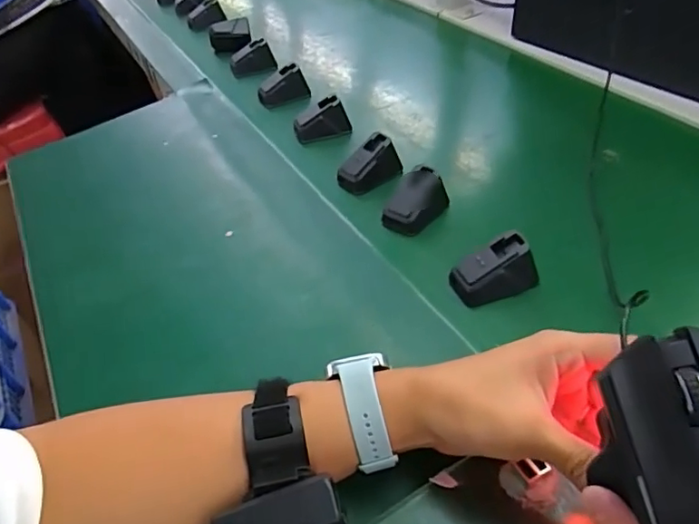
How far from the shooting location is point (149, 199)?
2.067ft

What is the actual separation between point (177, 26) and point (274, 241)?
71.3cm

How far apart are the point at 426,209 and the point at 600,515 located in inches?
13.62

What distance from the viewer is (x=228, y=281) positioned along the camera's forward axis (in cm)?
50.4

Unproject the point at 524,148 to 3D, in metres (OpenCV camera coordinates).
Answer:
(0.205, -0.133, 0.653)

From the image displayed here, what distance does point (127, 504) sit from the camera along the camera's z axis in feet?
1.01

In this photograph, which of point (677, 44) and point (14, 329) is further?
point (14, 329)

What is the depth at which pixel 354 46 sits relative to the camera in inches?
47.61

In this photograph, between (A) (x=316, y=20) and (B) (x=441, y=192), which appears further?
(A) (x=316, y=20)

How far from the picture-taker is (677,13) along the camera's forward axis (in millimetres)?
735

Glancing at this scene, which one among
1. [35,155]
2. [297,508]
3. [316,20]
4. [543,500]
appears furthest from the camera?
[316,20]

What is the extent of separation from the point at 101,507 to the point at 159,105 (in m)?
0.60

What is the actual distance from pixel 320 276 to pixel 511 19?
590 mm

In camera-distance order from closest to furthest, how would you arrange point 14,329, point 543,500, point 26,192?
1. point 543,500
2. point 26,192
3. point 14,329

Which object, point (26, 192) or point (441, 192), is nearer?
point (441, 192)

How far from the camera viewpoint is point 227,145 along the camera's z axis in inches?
27.05

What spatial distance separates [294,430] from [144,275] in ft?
0.91

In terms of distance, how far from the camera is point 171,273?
20.55 inches

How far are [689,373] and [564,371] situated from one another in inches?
3.80

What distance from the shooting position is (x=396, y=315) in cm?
45.1

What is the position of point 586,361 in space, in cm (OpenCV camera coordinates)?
(12.9, 5.4, 30.4)

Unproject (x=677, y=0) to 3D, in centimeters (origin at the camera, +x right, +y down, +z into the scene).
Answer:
(42.1, -33.6, 72.0)

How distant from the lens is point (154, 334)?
0.47 meters
